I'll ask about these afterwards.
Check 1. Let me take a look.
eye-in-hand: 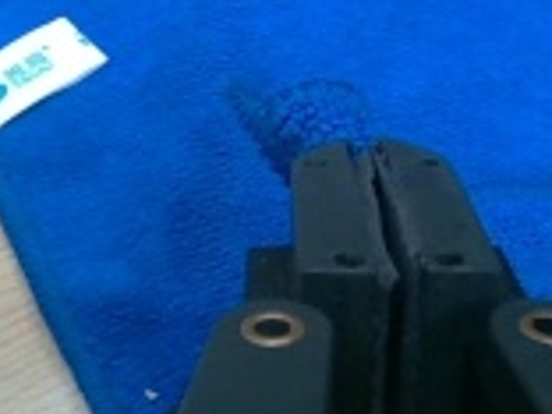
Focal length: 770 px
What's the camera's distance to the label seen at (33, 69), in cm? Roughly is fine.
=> 20
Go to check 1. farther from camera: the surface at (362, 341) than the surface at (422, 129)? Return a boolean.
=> False
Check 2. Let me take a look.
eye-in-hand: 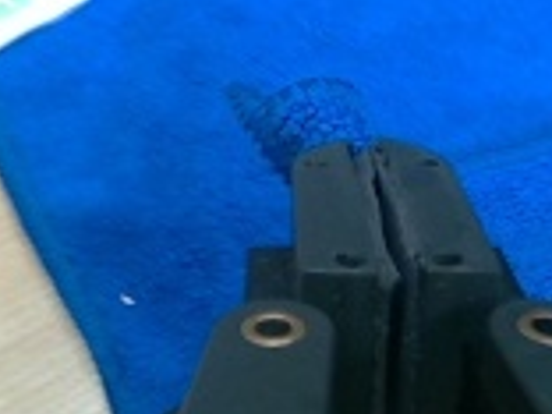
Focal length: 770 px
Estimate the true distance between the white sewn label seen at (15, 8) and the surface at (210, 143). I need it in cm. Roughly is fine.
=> 7
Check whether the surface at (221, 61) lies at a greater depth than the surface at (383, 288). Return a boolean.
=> True
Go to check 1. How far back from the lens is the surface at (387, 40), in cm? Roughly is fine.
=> 21
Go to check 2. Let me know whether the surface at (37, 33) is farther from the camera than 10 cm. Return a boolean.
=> True
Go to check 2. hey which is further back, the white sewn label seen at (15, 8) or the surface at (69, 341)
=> white sewn label seen at (15, 8)
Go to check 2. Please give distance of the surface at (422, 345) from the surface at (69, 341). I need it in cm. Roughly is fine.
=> 10
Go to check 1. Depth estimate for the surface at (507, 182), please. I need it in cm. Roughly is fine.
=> 19
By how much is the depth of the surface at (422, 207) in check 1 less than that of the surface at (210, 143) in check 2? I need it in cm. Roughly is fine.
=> 9
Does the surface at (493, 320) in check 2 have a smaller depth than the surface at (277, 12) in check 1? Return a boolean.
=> True
